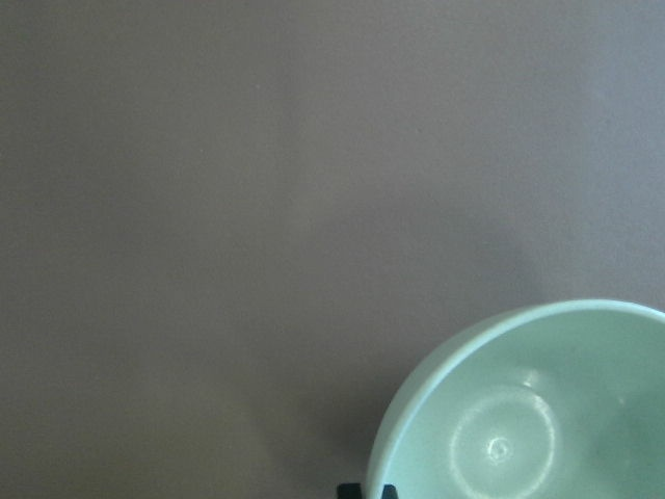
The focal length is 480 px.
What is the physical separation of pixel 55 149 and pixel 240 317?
0.09m

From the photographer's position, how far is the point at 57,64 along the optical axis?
178 millimetres

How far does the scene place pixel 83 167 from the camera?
0.18 meters

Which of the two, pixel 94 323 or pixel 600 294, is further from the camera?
pixel 600 294

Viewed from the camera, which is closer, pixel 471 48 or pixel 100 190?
pixel 100 190

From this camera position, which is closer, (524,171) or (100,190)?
(100,190)

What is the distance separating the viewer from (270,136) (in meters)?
0.19

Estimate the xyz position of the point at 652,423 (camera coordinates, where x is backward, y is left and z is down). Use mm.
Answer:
(-178, -118, 63)

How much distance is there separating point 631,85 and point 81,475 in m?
0.28

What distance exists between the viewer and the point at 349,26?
0.638ft

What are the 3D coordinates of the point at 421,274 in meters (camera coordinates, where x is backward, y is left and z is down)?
(-0.205, -0.037, 0.010)

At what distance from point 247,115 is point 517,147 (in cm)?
11.5

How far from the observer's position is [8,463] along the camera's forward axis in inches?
7.20

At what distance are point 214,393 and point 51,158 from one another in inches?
4.29

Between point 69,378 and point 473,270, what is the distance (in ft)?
0.55

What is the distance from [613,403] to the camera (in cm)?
18.3

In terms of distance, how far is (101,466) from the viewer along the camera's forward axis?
189 mm

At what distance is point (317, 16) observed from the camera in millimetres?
192

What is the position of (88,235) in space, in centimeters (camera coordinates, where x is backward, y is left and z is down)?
(-18.3, 9.2, -0.6)

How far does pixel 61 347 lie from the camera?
18.4cm

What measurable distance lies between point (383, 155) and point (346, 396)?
0.333 feet
